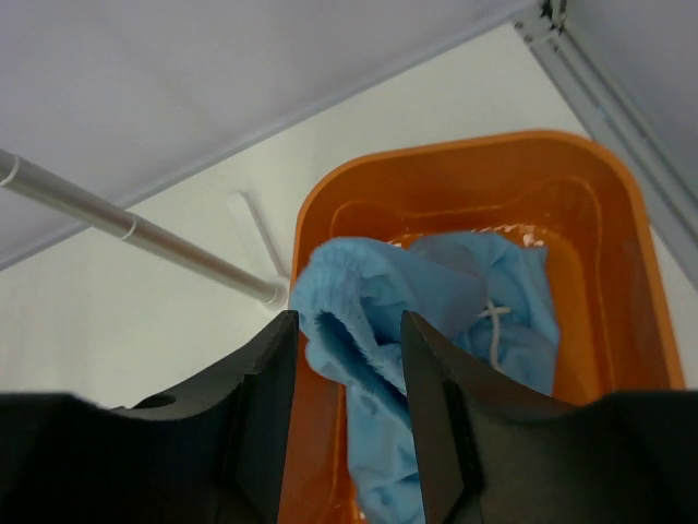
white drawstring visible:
Y
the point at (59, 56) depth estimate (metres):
0.50
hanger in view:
N
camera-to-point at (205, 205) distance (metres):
0.66
